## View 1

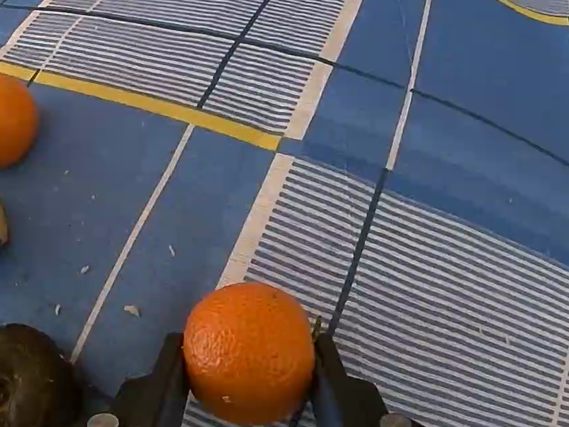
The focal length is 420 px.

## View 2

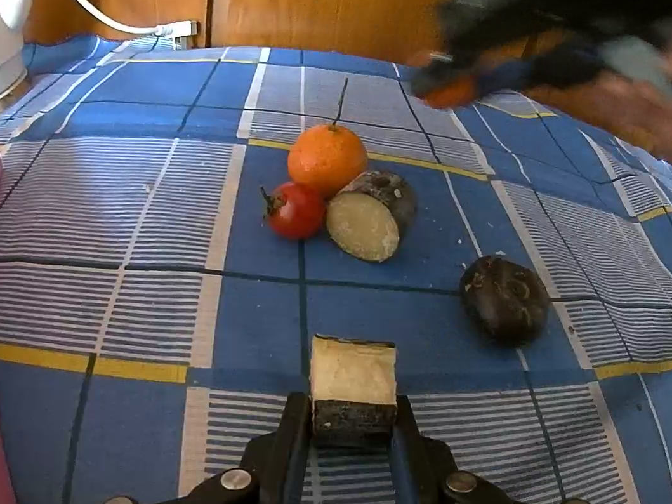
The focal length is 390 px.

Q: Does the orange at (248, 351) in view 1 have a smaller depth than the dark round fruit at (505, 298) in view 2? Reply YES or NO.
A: YES
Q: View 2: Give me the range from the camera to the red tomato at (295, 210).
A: 15.9 centimetres
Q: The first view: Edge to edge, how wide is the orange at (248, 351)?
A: 3.3 centimetres
